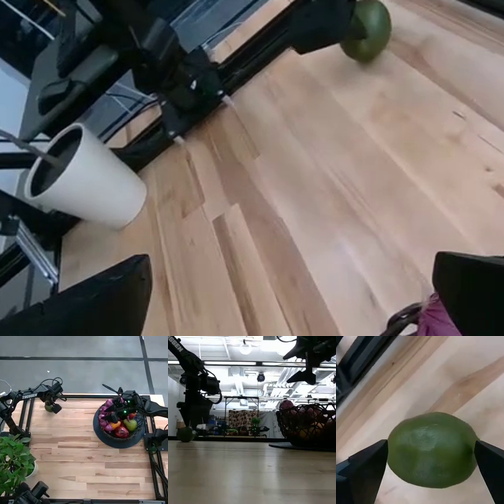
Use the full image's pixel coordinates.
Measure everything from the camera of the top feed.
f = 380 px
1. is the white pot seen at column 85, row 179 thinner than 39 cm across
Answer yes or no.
yes
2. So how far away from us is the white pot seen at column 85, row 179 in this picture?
0.525 m
